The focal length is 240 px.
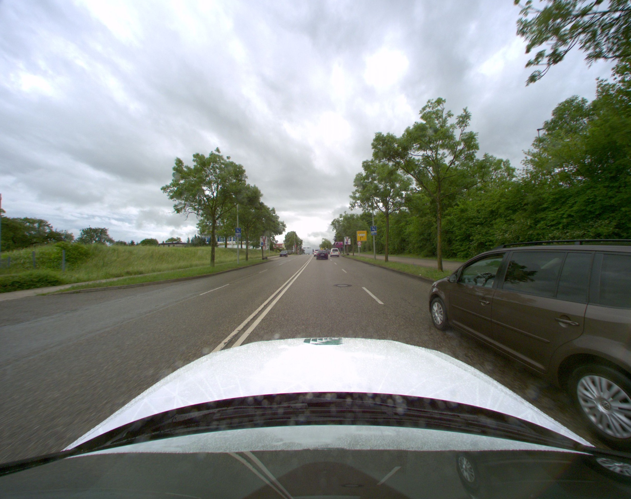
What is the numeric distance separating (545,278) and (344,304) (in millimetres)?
4485

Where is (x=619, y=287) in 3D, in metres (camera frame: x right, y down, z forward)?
(2.37, 0.31, 1.86)

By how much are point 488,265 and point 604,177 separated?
14930 millimetres

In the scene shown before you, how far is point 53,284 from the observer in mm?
11803

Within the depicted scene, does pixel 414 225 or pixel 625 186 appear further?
pixel 414 225

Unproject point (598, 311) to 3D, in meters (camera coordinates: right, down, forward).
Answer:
(2.23, 0.50, 1.89)

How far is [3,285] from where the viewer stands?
1023 centimetres

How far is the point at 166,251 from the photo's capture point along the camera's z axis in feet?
91.5

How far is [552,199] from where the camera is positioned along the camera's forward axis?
43.1ft

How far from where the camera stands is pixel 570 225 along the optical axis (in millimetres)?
12024

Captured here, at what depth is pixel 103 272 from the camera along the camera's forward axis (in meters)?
17.0

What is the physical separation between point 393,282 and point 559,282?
7983 millimetres

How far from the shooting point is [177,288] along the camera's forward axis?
37.2 feet

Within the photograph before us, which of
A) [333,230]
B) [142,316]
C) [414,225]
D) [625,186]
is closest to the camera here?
[142,316]

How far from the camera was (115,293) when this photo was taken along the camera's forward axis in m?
9.96

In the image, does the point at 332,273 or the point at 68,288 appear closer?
the point at 68,288

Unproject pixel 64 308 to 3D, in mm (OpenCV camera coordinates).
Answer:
(-8145, 1908, 7527)

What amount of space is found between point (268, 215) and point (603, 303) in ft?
98.2

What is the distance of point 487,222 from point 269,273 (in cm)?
1778

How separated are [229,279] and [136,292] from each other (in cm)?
433

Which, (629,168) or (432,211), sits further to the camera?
(432,211)

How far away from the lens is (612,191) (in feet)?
34.5

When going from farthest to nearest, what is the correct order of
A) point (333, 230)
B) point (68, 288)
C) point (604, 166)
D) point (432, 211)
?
point (333, 230) → point (432, 211) → point (604, 166) → point (68, 288)
